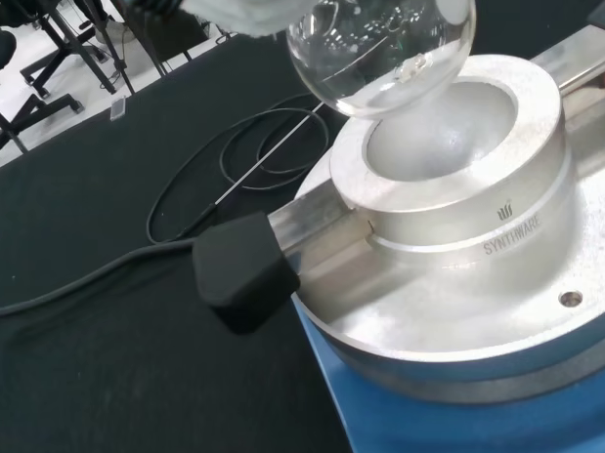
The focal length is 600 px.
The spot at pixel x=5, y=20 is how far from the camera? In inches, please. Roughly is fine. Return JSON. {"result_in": 120}
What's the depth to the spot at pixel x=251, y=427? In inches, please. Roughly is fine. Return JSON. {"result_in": 12}
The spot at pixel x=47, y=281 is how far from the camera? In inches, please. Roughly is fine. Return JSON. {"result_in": 19}
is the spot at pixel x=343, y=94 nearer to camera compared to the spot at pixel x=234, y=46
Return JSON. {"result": true}
